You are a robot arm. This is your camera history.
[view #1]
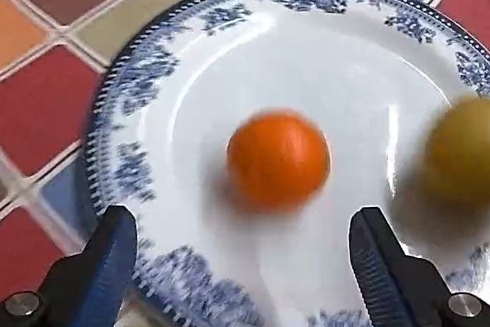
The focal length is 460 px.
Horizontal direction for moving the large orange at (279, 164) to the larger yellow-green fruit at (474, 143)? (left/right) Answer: right
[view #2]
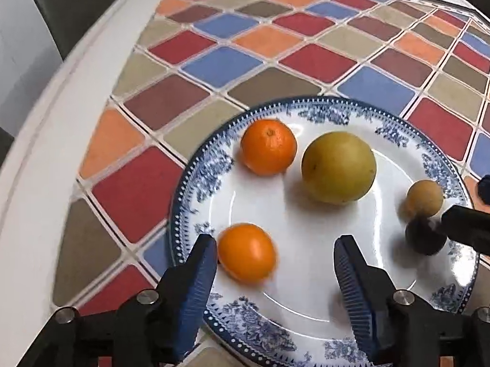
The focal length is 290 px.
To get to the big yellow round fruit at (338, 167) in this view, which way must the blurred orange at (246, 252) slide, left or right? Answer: right
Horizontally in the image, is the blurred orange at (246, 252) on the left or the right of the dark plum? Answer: left
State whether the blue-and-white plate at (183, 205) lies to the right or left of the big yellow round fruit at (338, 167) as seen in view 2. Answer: left
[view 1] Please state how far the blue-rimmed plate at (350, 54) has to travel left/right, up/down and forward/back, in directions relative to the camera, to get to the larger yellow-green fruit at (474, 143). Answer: right 0.031 m, down 0.041 m, back 0.082 m
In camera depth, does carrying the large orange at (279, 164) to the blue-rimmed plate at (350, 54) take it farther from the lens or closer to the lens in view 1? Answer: farther
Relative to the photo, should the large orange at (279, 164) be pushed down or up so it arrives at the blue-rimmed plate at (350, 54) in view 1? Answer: up
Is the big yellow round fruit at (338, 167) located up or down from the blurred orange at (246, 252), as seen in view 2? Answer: up
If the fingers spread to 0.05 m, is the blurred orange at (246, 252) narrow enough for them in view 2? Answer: yes
